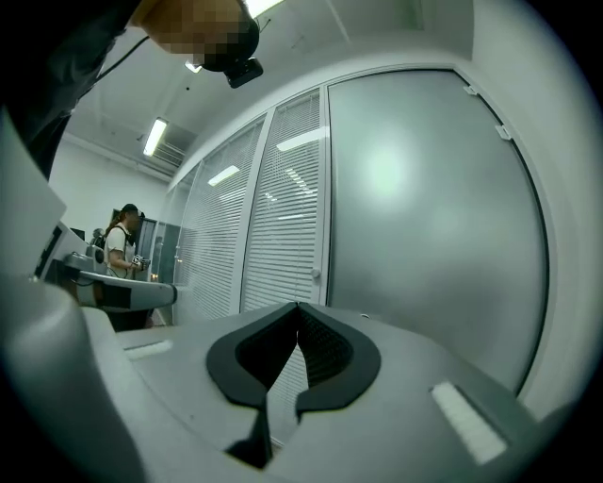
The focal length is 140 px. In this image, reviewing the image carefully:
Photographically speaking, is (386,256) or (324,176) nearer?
(386,256)

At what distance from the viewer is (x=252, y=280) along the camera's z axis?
0.606 metres

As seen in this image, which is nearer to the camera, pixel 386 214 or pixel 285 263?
pixel 386 214

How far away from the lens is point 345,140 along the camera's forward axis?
50.3 cm

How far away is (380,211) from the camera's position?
40.3 cm

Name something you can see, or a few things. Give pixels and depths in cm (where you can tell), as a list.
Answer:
- door [432,218]: 32.0 cm
- person [122,240]

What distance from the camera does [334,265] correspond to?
44.9cm

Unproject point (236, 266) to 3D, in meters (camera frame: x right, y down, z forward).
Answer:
(-0.326, 0.141, 0.664)

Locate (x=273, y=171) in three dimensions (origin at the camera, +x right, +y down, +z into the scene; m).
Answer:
(-0.143, -0.333, 0.663)

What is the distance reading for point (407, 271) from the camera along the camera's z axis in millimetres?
337

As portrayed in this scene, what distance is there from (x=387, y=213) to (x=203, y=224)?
1143 millimetres

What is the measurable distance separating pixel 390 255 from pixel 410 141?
0.407 m

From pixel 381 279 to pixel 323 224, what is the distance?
0.830 ft

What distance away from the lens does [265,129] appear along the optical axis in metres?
0.781

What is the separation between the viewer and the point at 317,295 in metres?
0.451

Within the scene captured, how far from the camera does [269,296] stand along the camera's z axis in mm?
545

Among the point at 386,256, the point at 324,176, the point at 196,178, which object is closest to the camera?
the point at 386,256

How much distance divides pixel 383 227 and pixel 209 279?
96.5 centimetres
